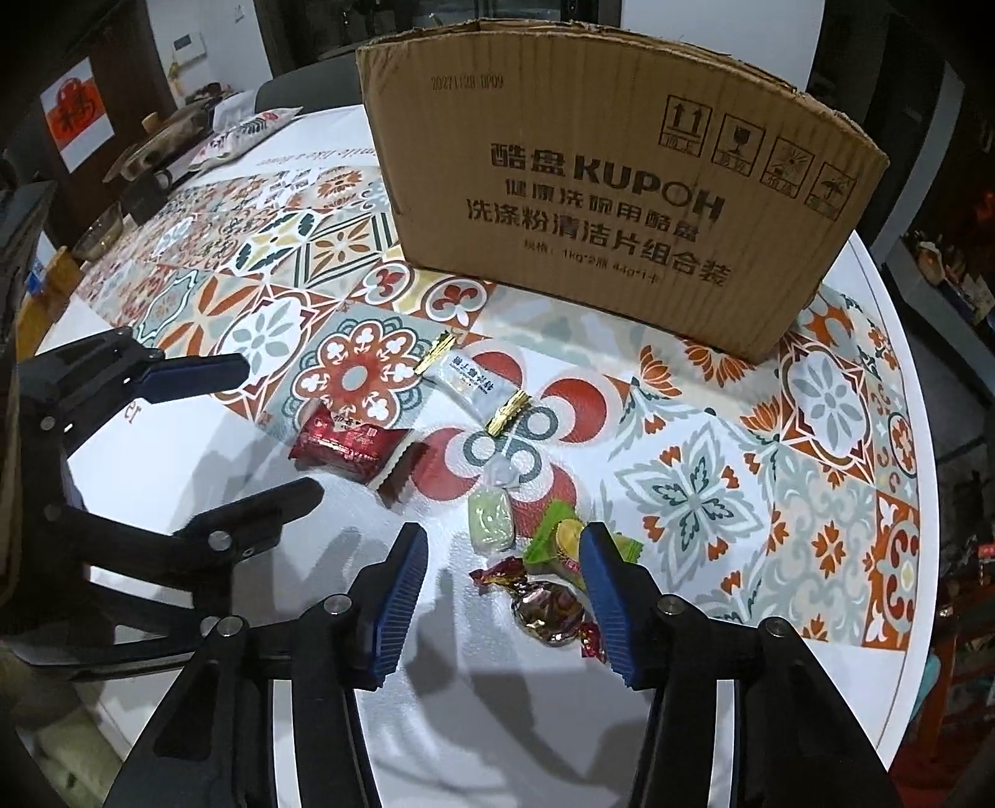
**Question:** Suppose another picture is butted against this photo's left edge. Is the big cardboard box at column 661, row 183 nearer that shared border than the opposite edge?
**Answer:** No.

**Question:** Which side should I shove the big cardboard box at column 661, row 183 from, right or left, so it slides out of the frame across the more distant side edge?
**Answer:** Right.

